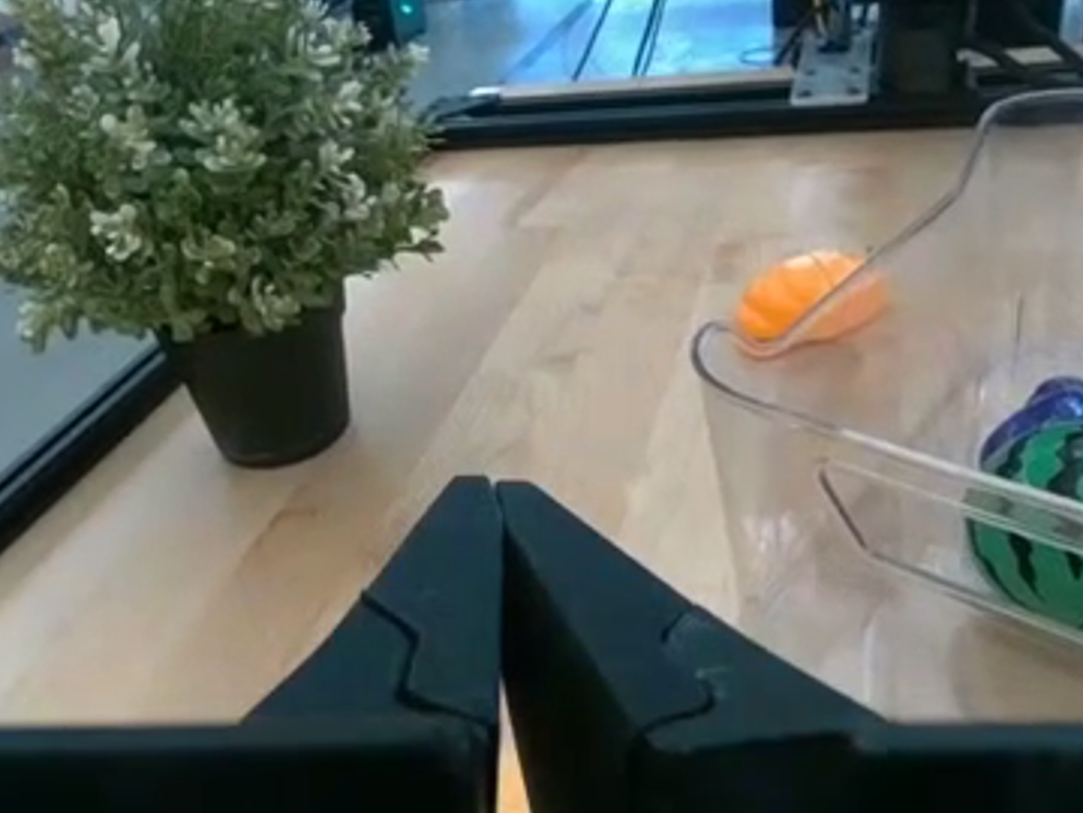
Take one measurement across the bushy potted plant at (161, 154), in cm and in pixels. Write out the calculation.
Real size ≈ 15.4 cm
Edges: (13, 70), (369, 273)
Apparent size = √((369 - 13)² + (273 - 70)²) = 410 px
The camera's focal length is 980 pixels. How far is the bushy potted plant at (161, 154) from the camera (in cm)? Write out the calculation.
Depth = focal length · real size / apparent size = 980 · 15.4 / 410 = 36.8 cm
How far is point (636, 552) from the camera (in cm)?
35.5
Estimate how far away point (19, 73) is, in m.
0.36
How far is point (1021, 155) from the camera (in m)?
0.59
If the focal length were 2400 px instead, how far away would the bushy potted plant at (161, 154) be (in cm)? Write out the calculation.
Depth = focal length · real size / apparent size = 2400 · 15.4 / 410 = 90.1 cm
